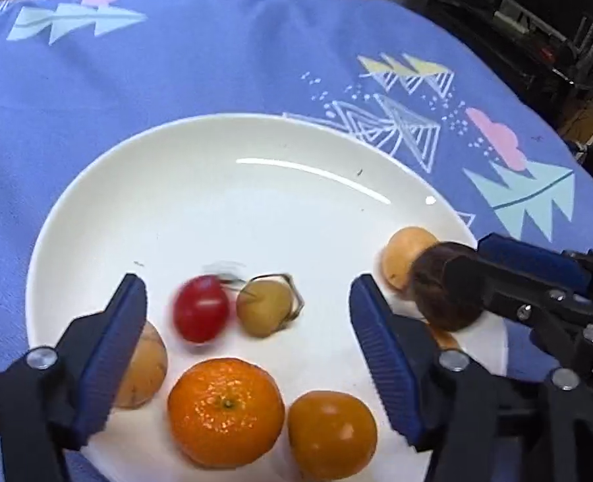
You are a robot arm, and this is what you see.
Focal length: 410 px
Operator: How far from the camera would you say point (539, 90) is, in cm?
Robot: 106.2
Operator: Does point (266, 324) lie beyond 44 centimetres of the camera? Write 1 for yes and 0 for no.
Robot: 0
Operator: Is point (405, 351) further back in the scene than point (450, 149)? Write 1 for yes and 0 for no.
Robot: 0
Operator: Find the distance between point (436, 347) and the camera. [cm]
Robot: 8.9
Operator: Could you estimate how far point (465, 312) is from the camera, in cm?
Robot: 18.0
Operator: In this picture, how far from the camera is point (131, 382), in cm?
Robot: 14.2
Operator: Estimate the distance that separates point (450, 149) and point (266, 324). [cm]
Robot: 26.9
